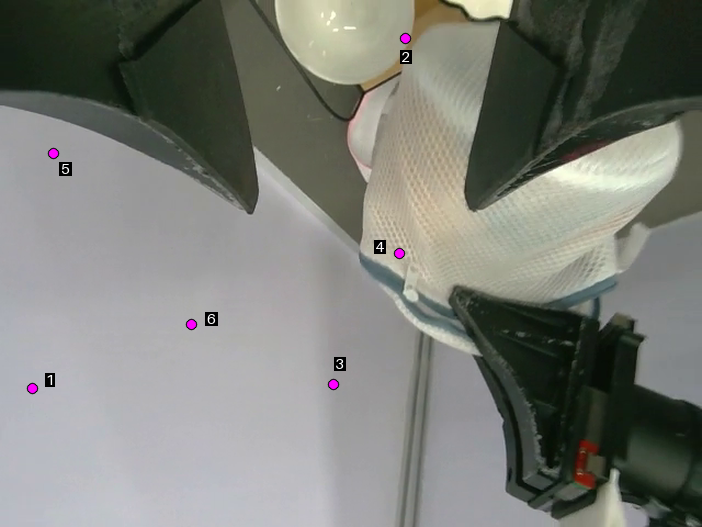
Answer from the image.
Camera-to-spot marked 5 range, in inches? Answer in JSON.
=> {"answer_in": 21.0}
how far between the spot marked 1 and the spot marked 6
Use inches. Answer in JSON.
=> {"answer_in": 7.6}
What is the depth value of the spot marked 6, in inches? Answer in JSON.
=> {"answer_in": 23.3}
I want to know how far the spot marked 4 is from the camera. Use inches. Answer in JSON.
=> {"answer_in": 10.6}
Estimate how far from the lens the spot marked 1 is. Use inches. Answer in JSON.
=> {"answer_in": 17.4}
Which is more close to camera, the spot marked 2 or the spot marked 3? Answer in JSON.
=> {"answer": "spot marked 2"}
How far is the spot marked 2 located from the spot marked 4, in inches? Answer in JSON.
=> {"answer_in": 7.9}
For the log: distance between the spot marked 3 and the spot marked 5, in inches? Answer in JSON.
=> {"answer_in": 21.2}
